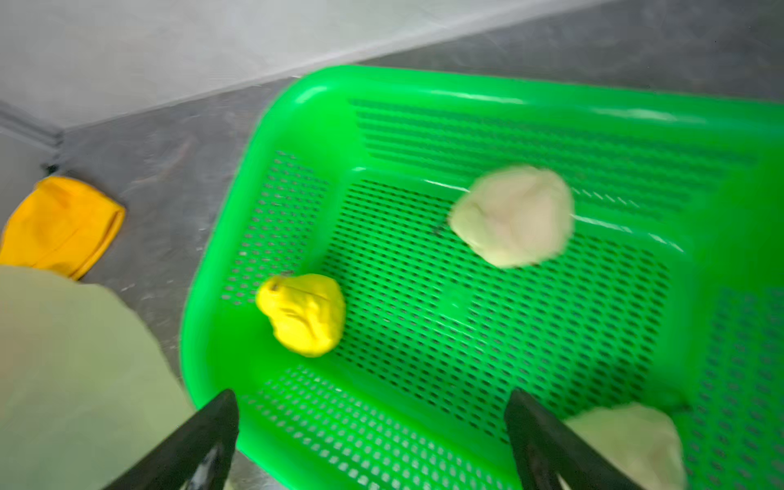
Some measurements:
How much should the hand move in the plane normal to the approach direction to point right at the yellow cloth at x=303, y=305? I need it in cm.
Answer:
6.5 left, 5.6 down
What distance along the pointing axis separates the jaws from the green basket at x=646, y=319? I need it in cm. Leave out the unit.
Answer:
9.8
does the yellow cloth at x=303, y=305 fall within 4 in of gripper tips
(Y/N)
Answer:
N
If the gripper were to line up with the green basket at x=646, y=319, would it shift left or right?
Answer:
right
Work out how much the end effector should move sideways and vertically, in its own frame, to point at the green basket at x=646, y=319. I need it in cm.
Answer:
19.8 right, 4.9 down
